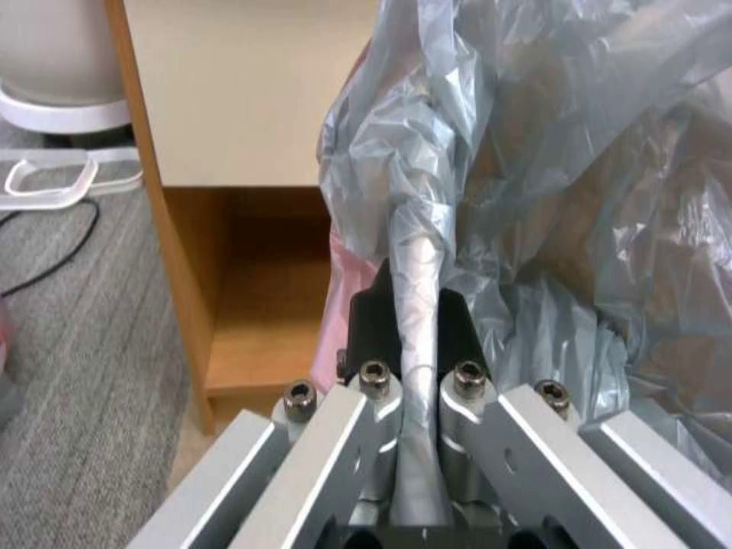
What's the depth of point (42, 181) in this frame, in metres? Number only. 0.785
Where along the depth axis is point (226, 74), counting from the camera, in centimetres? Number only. 27.5
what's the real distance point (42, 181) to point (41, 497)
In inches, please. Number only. 23.4
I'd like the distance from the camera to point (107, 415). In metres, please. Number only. 0.481
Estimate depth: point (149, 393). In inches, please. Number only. 20.0
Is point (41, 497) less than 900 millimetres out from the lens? Yes
